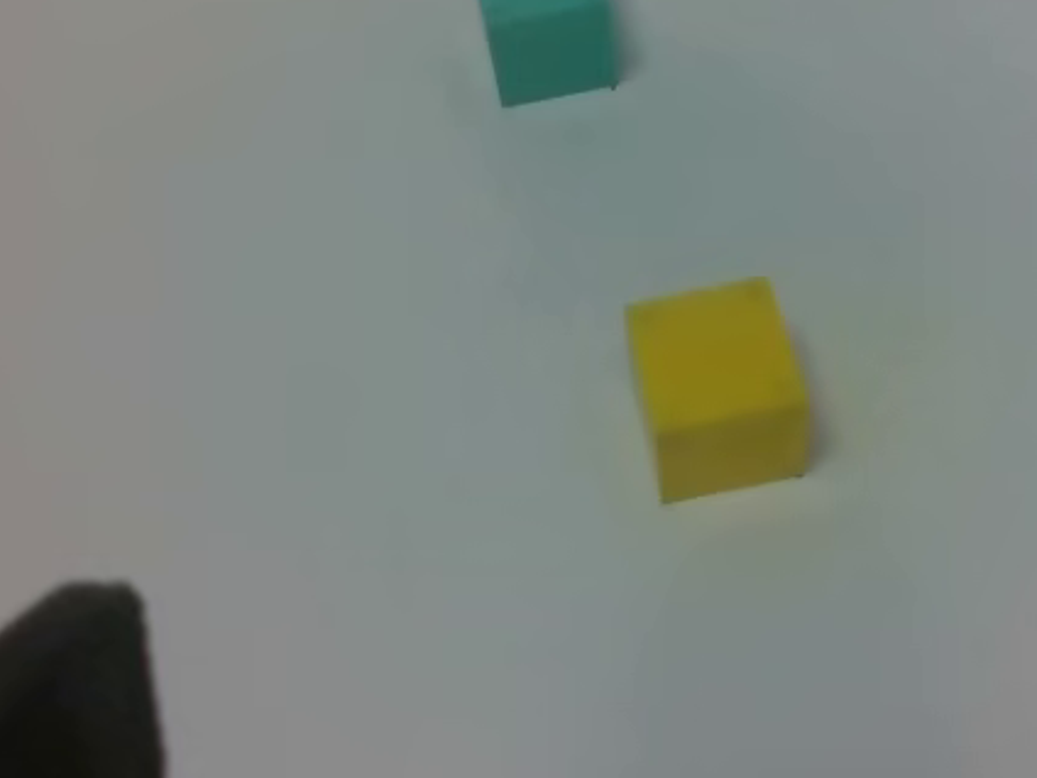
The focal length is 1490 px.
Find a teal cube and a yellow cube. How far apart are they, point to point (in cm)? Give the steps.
Teal cube: at (541, 11), depth ≈ 46.0 cm
Yellow cube: at (722, 390), depth ≈ 37.1 cm
Offset in the image plane ≈ 12.1 cm
Depth offset = 46.0 - 37.1 = 8.9 cm
Straight-line distance = sqrt(offset in the image plane^2 + depth offset^2) = sqrt(12.1^2 + 8.9^2) = 15.0 cm
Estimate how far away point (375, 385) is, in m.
0.425
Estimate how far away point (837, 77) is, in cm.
49.4
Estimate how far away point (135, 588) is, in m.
0.388
